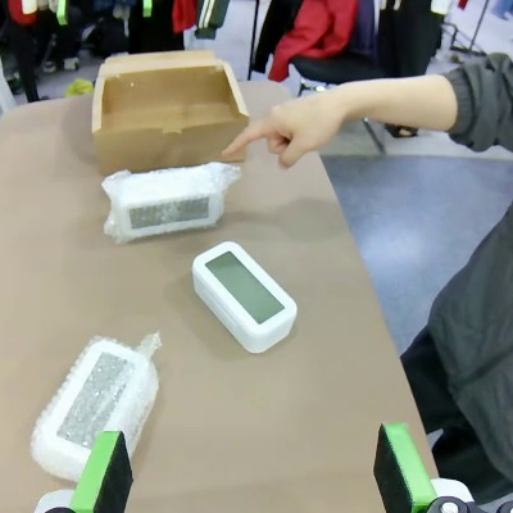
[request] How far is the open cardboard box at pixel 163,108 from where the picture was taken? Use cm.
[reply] 82.4 cm
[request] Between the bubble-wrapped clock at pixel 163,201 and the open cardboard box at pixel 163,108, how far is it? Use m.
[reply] 0.335 m
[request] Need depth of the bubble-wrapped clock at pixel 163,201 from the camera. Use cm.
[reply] 59.6 cm
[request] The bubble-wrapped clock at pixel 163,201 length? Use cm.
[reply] 15.3 cm
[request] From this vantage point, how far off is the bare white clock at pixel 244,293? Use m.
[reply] 0.548 m
